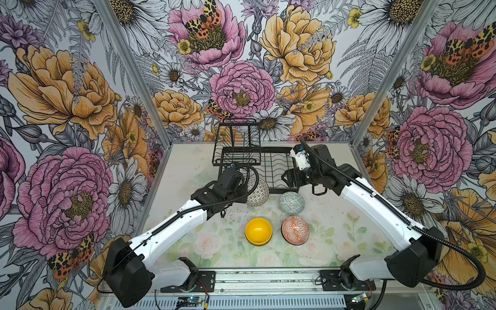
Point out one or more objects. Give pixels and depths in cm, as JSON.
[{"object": "yellow bowl", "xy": [259, 231], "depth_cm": 84.2}, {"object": "green patterned bowl", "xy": [292, 203], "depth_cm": 95.8}, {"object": "red orange patterned bowl", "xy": [295, 230], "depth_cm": 86.4}]
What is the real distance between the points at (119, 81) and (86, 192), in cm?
47.9
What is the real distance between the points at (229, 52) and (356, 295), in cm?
111.0
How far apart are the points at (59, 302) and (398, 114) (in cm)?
143.0
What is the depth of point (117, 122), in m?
0.815
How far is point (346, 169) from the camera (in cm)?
54.4
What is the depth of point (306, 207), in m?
0.940
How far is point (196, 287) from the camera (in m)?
0.737
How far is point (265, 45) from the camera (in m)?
0.852
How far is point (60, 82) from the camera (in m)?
0.576
